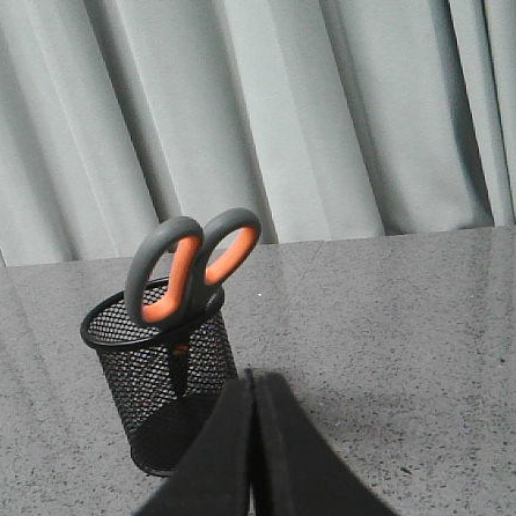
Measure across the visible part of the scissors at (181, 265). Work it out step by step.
Actual size ≈ 7.3 cm
Edges: (136, 324), (223, 212)
Size in pixels = √((223 − 136)² + (324 − 212)²) = 142 px
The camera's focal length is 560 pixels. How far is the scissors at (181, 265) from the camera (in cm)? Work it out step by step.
Depth = focal length × actual size ÷ size in pixels = 560 × 7.3 ÷ 142 = 28.8 cm
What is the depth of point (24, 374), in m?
0.515
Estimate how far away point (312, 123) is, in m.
0.615
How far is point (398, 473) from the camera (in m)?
0.311
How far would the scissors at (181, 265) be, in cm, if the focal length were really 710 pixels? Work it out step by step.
Depth = focal length × actual size ÷ size in pixels = 710 × 7.3 ÷ 142 = 36.5 cm
